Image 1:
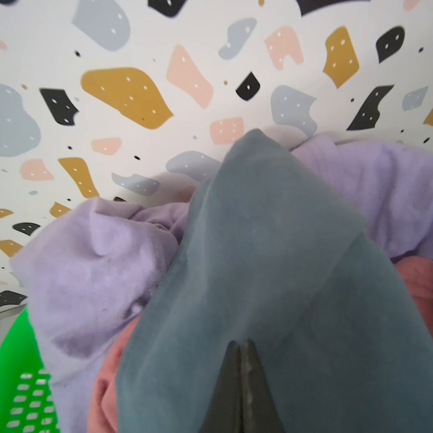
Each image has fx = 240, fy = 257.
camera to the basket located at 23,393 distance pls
The depth of the basket located at 23,393 is 18.5 cm.
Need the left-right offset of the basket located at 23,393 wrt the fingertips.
Measured left/right from the fingertips, the basket located at 23,393 sits 16.5 cm to the left.
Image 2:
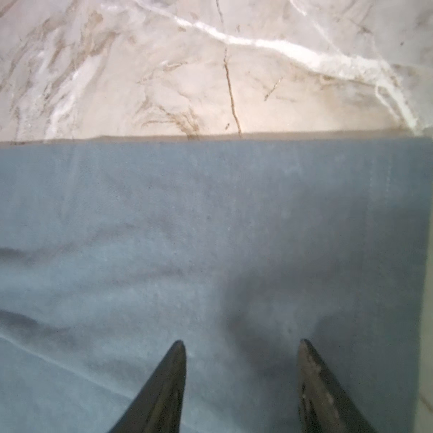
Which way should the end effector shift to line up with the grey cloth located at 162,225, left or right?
The lateral correction needed for the grey cloth located at 162,225 is to the left.
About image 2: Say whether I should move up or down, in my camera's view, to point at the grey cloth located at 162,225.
The gripper, to aim squarely at the grey cloth located at 162,225, must move in the image up.
